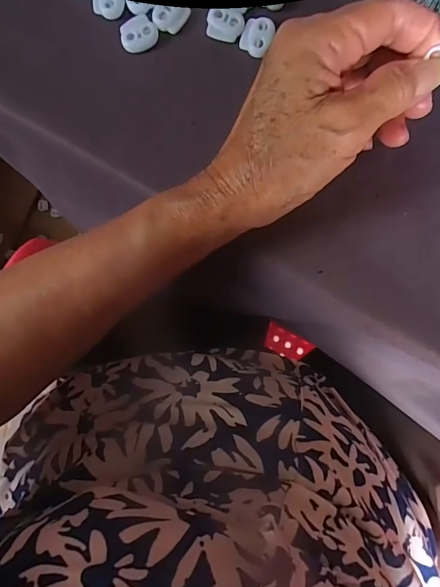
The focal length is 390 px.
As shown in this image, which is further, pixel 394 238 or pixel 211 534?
pixel 394 238

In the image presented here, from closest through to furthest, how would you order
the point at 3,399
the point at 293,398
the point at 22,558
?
1. the point at 22,558
2. the point at 3,399
3. the point at 293,398

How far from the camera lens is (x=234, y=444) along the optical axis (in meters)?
0.228

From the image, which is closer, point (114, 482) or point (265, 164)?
point (265, 164)

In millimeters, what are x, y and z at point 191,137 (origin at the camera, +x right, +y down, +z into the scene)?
(-17, -93, 231)

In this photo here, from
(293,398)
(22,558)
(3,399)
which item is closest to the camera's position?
(22,558)

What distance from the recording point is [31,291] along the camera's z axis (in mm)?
194

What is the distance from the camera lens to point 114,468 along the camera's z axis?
0.736ft

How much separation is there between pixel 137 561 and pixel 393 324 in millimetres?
183

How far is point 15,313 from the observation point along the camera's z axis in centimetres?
19.1

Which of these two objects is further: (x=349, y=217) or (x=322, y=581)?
(x=349, y=217)

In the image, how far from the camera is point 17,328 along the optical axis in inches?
7.58

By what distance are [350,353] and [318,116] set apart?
195mm

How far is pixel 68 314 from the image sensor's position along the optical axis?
197mm

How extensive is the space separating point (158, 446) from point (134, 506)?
47 millimetres

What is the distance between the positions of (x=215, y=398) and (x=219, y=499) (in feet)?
0.203

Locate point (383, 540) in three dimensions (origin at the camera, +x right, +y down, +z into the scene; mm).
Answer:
(96, 145, 227)

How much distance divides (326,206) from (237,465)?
158mm

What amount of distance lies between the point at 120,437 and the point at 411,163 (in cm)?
23.8

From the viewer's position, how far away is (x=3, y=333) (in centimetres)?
19.2

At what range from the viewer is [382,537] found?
0.228m

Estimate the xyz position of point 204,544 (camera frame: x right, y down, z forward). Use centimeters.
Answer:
(-0.7, 10.8, 16.6)

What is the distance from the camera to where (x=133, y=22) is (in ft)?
0.759
